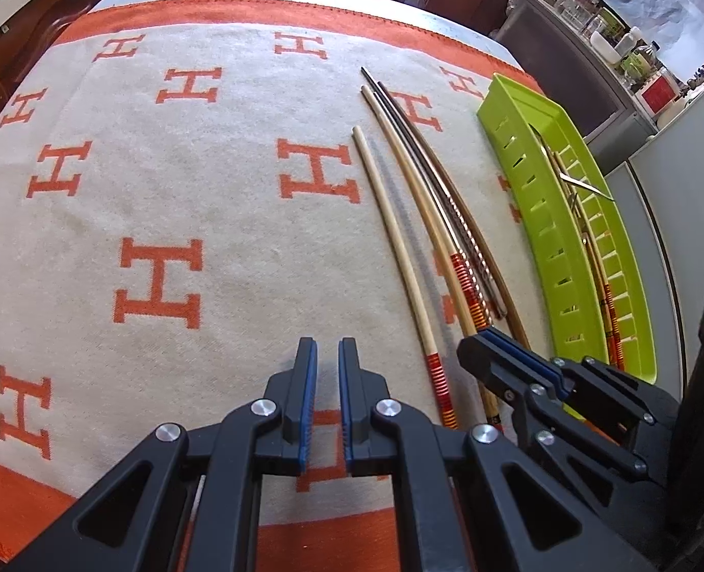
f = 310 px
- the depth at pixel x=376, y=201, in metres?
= 0.182
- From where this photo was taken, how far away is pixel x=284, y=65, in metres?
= 0.199
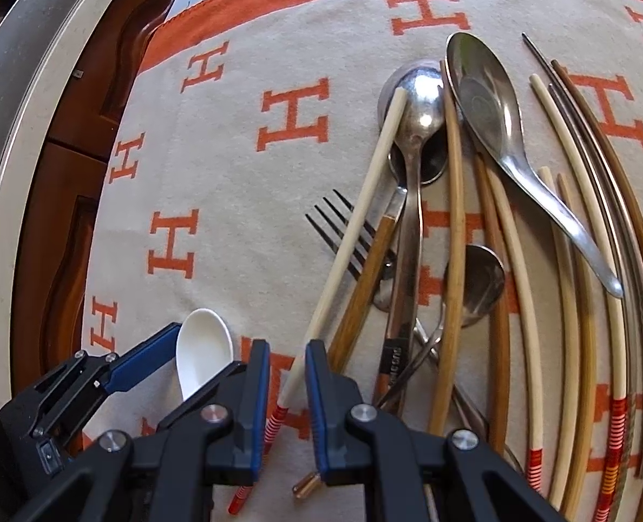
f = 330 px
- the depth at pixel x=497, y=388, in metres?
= 0.109
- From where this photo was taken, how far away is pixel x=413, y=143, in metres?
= 0.130
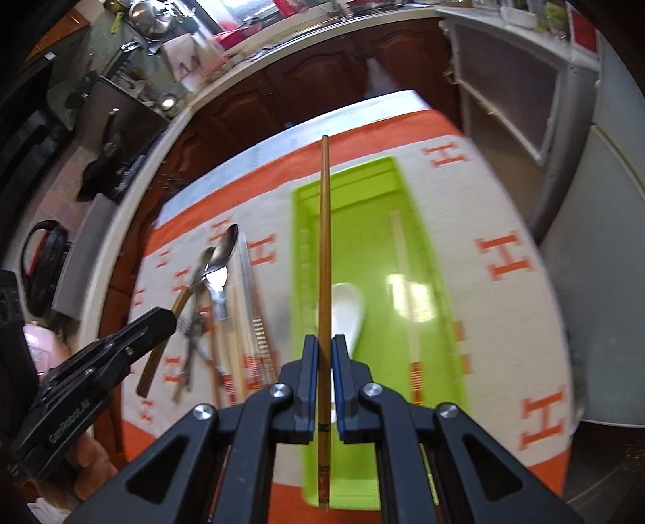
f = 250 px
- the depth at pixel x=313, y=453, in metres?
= 0.146
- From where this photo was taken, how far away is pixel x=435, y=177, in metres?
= 0.245
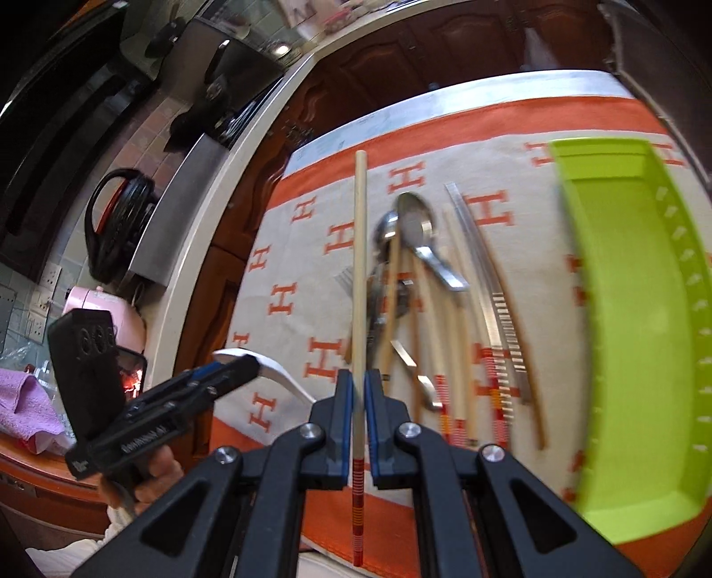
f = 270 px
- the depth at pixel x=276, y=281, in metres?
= 0.376
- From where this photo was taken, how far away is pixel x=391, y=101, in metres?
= 0.830
